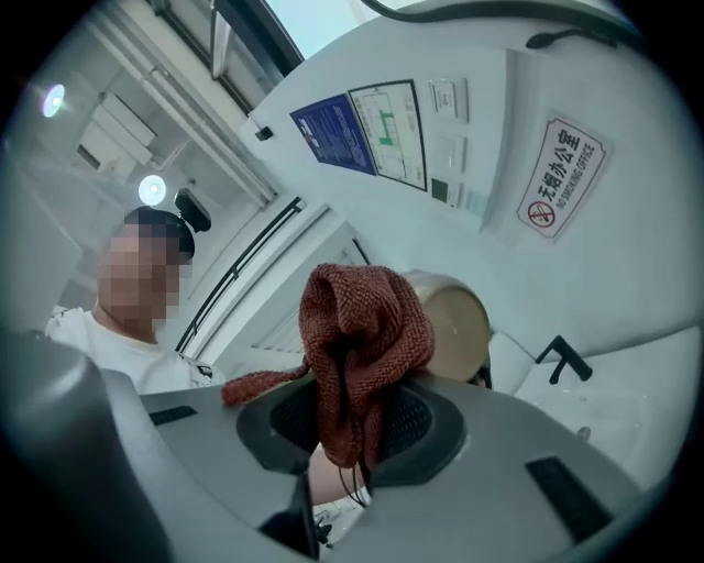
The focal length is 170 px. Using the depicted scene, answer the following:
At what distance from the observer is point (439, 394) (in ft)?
0.187

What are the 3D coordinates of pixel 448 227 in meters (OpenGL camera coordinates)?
(0.343, 0.185, -0.534)

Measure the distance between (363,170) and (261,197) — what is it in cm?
328.7

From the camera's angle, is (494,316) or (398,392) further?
(494,316)

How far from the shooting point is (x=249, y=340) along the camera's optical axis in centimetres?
165.5

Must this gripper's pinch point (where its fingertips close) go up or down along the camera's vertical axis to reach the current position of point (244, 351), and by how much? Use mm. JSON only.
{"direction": "down", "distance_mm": 852}

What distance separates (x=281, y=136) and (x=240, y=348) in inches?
80.62

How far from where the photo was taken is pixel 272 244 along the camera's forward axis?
1.567m

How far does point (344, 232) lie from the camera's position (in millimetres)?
1547

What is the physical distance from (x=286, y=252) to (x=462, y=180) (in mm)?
1556

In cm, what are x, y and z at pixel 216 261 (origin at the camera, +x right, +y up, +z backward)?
(-305.4, 39.5, -313.4)

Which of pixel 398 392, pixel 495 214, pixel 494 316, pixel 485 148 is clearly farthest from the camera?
pixel 494 316

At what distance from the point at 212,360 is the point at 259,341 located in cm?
70.7

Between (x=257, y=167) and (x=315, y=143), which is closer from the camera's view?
(x=315, y=143)

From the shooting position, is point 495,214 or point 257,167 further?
point 257,167

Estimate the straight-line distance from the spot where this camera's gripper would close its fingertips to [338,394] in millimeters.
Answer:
30

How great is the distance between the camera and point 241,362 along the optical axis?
1799mm

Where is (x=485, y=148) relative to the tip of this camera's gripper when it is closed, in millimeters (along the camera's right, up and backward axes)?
(257, 296, -106)

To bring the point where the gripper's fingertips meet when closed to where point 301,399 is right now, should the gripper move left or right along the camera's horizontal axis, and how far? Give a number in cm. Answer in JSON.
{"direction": "left", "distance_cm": 1.8}

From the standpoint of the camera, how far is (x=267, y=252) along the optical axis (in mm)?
1548

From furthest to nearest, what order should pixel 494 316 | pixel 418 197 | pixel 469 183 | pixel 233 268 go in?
pixel 233 268 → pixel 494 316 → pixel 418 197 → pixel 469 183

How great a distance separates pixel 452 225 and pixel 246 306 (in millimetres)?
1803

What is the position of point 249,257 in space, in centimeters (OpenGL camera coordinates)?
(-152.0, 30.9, -223.0)

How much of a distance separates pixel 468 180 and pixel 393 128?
0.230 metres

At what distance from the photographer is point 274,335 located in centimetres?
223.3

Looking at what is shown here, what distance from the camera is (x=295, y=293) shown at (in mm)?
1675

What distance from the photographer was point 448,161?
11.87 inches
